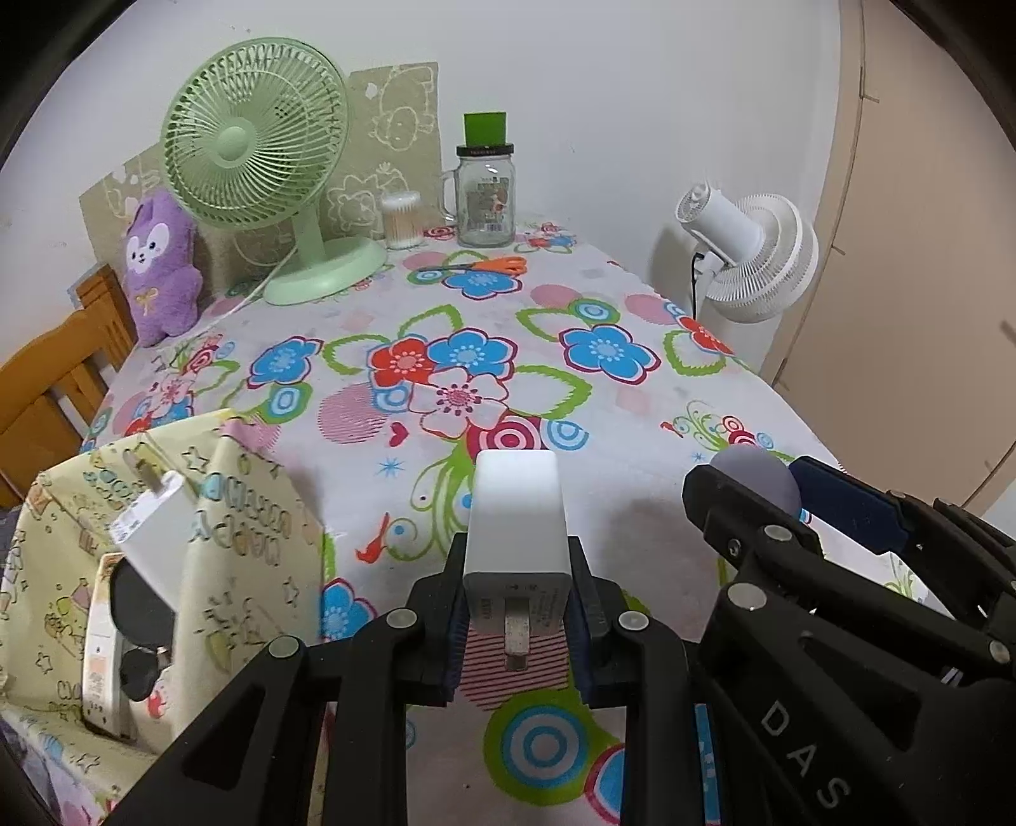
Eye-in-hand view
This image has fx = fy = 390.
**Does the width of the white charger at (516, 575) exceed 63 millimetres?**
no

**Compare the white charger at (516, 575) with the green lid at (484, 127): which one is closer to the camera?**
white charger

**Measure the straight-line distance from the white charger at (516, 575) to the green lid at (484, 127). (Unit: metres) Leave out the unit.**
0.489

